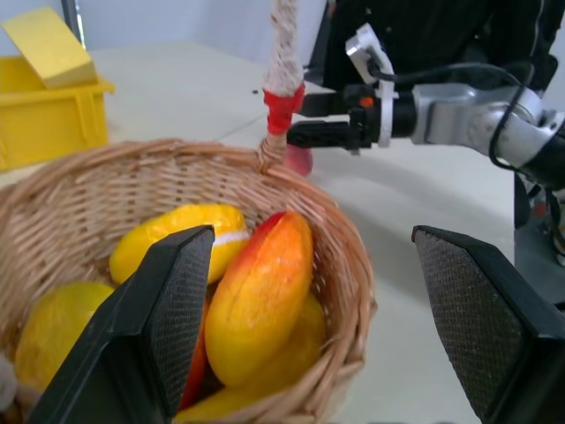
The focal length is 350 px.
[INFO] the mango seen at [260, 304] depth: 184 millimetres.
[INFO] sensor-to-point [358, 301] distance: 168 millimetres.
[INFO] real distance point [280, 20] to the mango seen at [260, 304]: 144 millimetres.
